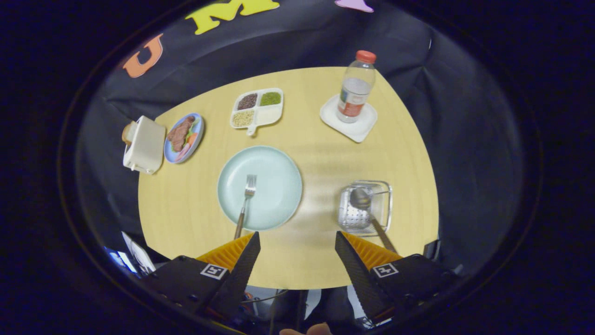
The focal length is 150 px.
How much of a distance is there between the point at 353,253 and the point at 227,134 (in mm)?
429

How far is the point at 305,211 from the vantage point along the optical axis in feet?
0.99

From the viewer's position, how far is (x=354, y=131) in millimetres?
341

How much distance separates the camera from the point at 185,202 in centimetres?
33.1

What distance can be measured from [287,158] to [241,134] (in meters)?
0.17

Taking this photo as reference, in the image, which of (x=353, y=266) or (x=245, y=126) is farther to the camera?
(x=245, y=126)

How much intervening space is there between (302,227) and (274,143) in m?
0.23

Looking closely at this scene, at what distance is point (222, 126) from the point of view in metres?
0.39

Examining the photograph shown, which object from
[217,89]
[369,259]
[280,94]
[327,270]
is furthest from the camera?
[217,89]

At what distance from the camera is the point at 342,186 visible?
0.31 meters

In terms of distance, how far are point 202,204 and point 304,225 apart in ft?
0.89

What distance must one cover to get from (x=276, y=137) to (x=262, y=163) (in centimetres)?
8.5

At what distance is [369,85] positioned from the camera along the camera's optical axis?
214 millimetres

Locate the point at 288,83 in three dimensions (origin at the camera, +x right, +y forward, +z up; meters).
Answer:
(-0.045, 0.423, 0.337)

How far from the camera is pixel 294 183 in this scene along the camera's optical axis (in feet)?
1.03

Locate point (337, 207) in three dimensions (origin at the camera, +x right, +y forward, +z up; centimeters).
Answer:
(7.4, 29.9, -8.9)

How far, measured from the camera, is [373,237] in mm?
268

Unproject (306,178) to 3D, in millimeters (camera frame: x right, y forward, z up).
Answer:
(9, 325, -20)

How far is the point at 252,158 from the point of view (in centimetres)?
33.9

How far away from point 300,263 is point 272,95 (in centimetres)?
51.6

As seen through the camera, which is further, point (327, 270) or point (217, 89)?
point (217, 89)

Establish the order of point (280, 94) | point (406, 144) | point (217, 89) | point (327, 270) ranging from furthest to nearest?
point (217, 89) > point (280, 94) > point (406, 144) > point (327, 270)
